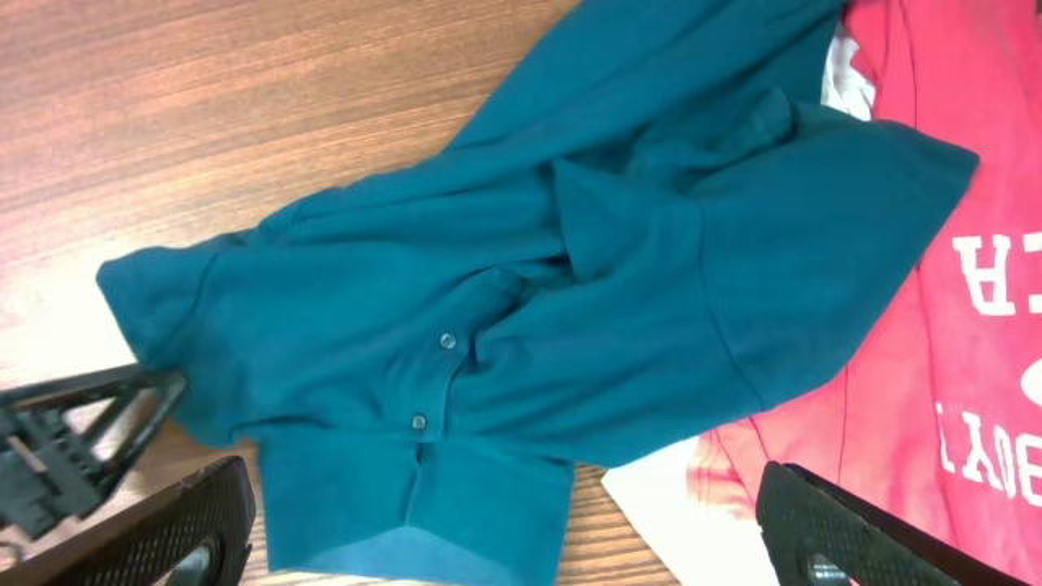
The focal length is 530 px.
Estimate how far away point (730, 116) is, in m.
0.377
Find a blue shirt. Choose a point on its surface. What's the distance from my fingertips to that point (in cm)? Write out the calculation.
Where the fingertips would meet: pixel (514, 485), depth ≈ 9.5 cm
Blue shirt: pixel (505, 314), depth ≈ 36.0 cm
Ahead = object depth − fingertip depth = 36.0 − 9.5 = 26.5 cm
Right of the fingertips ≈ -0.7 cm
Down from the fingertips ≈ -1.9 cm
Total distance = √(ahead² + right² + down²) = √(26.5² + (-0.7)² + (-1.9)²) = 26.6 cm
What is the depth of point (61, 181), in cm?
43.0
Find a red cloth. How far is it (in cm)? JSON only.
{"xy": [917, 430], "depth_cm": 32.2}
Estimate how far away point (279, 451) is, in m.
0.361
